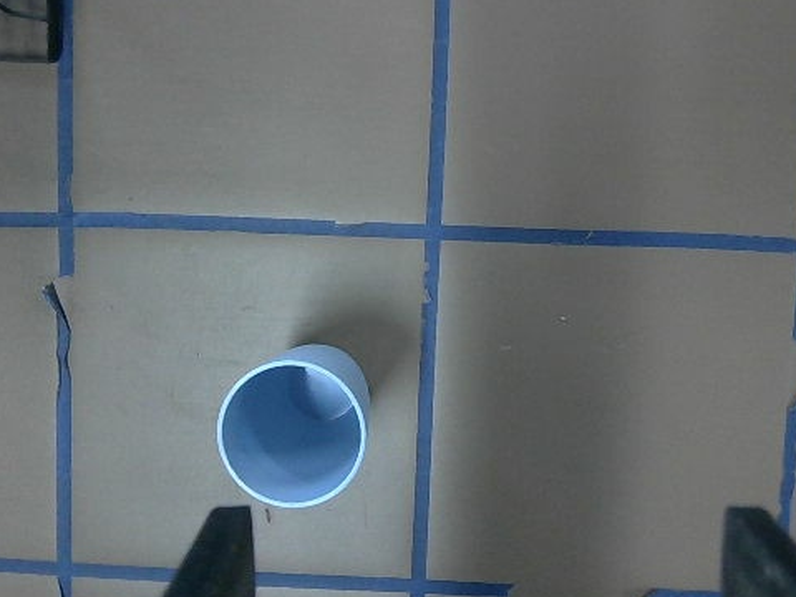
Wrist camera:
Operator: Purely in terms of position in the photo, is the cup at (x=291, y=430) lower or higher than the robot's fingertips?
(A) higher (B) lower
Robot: A
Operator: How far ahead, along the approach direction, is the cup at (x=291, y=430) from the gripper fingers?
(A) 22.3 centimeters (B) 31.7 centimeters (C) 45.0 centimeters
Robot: B
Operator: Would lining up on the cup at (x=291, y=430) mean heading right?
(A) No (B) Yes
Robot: A
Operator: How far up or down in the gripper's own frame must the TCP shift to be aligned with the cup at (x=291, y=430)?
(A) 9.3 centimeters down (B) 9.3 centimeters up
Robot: A
